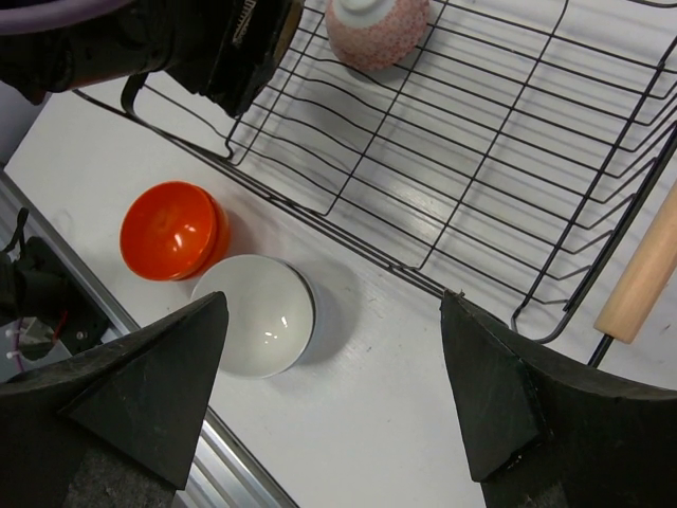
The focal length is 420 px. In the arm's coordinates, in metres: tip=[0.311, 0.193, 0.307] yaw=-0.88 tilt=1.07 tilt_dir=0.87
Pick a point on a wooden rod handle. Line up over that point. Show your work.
Wooden rod handle: pixel (645, 277)
Where the gripper would land: (434, 314)
Error right in the picture: about 0.129 m
Error up in the picture: about 0.014 m
Picture right, in the arm's axes = (cos(yaw), sin(yaw)) = (cos(-0.88), sin(-0.88)) = (0.637, -0.771)
Picture up, in the arm's axes = (-sin(yaw), cos(yaw)) = (0.771, 0.637)
Move = error right * picture right + error up * picture up = 0.129 * (0.637, -0.771) + 0.014 * (0.771, 0.637) = (0.093, -0.091) m
Goal = tip + move = (0.311, 0.193) + (0.093, -0.091) = (0.404, 0.102) m
Length of the move = sqrt(0.093^2 + (-0.091)^2) = 0.130 m
Lined up before moving (within 0.02 m)? 0.130 >= 0.02, so no
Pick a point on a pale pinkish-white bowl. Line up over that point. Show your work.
Pale pinkish-white bowl: pixel (372, 34)
Where the gripper would land: (434, 314)
Error right in the picture: about -0.044 m
Error up in the picture: about 0.279 m
Picture right, in the arm's axes = (cos(yaw), sin(yaw)) = (cos(-0.88), sin(-0.88)) = (0.637, -0.771)
Picture up, in the arm's axes = (-sin(yaw), cos(yaw)) = (0.771, 0.637)
Move = error right * picture right + error up * picture up = -0.044 * (0.637, -0.771) + 0.279 * (0.771, 0.637) = (0.187, 0.212) m
Goal = tip + move = (0.311, 0.193) + (0.187, 0.212) = (0.498, 0.405) m
Length of the move = sqrt(0.187^2 + 0.212^2) = 0.283 m
Lined up before moving (within 0.02 m)? 0.283 >= 0.02, so no
